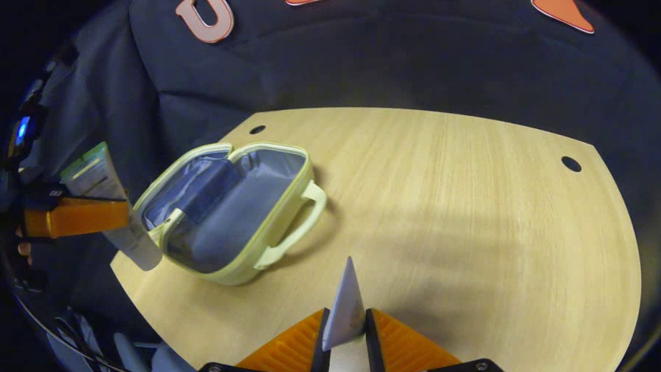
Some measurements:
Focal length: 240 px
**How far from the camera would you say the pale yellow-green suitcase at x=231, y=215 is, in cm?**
41.0

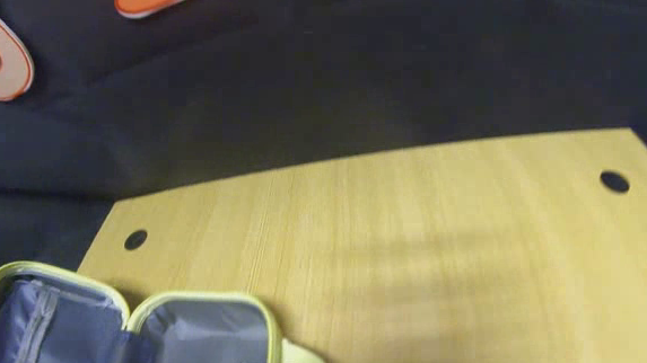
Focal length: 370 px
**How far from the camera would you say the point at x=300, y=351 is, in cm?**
34.2

